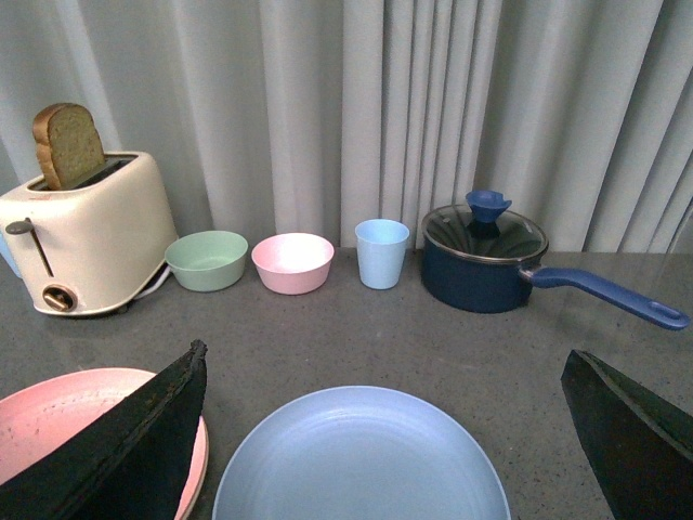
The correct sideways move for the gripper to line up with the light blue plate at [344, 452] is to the left.
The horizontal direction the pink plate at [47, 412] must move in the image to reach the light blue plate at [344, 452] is right.
